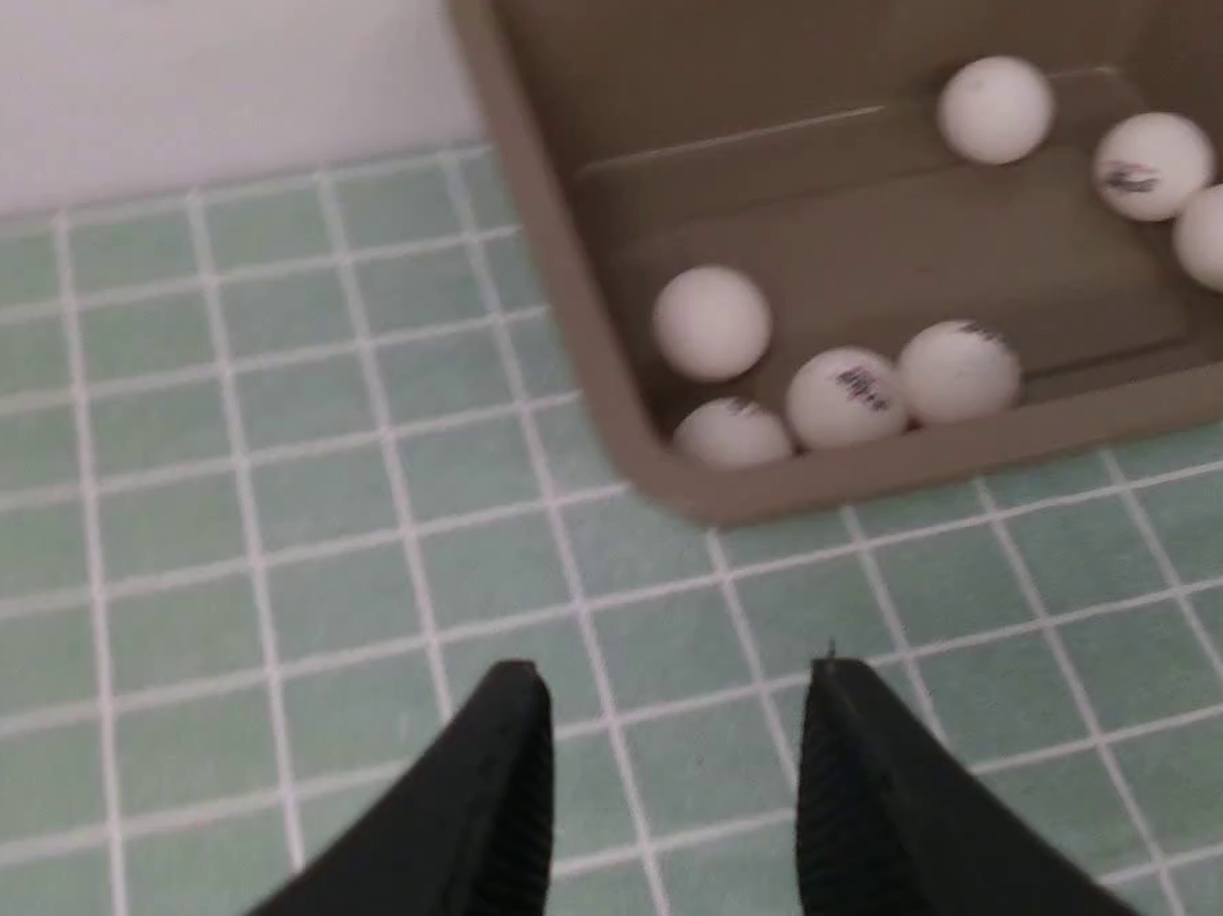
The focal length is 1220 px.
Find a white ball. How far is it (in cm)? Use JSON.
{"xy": [996, 100], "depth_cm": 45.9}
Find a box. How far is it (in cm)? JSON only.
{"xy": [708, 76], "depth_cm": 45.6}
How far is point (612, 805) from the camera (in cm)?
35.8
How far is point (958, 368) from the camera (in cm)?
39.2
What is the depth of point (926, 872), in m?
0.079
